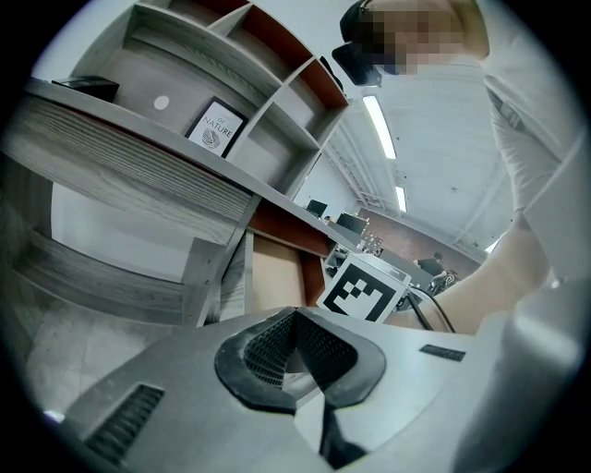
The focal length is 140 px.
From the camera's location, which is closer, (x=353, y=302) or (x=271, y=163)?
(x=353, y=302)

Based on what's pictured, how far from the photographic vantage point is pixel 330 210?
182.81 inches

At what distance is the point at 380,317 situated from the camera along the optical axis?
0.336ft

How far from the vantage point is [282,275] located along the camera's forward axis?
0.279m

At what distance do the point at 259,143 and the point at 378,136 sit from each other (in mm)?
2776

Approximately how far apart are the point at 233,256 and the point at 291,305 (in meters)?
0.155

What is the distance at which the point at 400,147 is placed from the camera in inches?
78.04

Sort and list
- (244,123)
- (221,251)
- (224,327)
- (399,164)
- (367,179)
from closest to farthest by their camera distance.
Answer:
1. (224,327)
2. (221,251)
3. (244,123)
4. (399,164)
5. (367,179)

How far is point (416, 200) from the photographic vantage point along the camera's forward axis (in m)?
3.035

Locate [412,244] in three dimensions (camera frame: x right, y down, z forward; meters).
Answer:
(3.976, 0.289, 3.884)

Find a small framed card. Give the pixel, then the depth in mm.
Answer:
[215, 128], 362 mm

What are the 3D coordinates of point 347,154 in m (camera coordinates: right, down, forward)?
(1.391, -2.133, 3.225)

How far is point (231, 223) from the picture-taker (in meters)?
0.160

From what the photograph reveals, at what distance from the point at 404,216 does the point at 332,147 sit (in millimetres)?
3419

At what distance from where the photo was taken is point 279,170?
22.55 inches

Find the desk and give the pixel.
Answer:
(138, 156)

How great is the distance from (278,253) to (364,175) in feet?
13.415

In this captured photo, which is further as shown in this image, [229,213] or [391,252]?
[391,252]

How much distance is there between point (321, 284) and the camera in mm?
291
